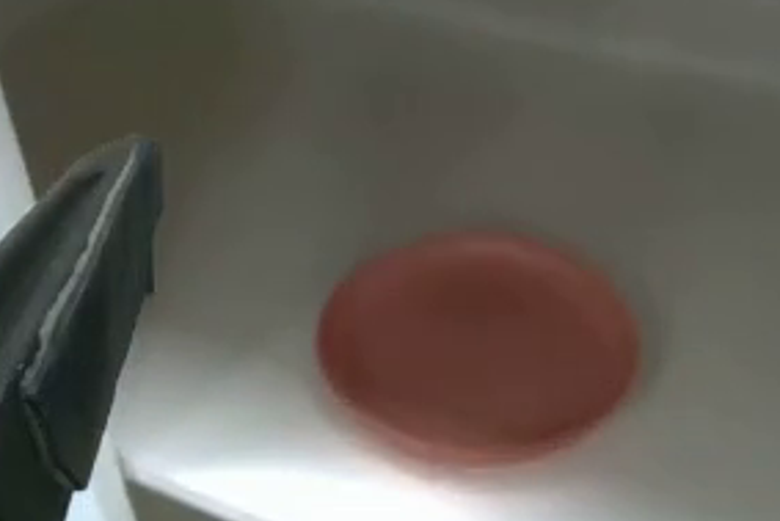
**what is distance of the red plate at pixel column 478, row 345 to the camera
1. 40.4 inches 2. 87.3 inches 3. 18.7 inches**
3

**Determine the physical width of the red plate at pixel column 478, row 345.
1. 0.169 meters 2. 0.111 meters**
1

